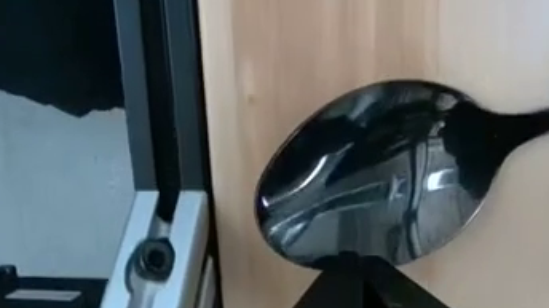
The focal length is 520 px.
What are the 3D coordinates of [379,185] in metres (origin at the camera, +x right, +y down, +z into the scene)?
(0.024, 0.007, 0.116)

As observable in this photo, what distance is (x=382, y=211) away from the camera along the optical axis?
0.383 feet

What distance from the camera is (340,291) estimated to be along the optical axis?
0.083 m

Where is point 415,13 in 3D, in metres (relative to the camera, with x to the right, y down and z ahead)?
(0.031, -0.030, 0.113)

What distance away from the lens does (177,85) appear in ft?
0.416

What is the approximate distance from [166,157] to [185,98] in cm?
1.6

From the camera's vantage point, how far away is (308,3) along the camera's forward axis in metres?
0.117

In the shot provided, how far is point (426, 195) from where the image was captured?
0.377 feet

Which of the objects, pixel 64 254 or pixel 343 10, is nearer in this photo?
pixel 343 10

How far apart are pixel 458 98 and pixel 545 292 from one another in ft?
0.165

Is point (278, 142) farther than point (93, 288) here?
No

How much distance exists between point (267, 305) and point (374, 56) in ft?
0.220

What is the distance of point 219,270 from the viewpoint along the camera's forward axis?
13.4 cm

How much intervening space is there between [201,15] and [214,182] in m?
0.040

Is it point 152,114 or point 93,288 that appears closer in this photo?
point 152,114

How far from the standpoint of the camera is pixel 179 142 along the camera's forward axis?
129 mm

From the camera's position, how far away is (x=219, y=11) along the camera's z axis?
12.2 cm
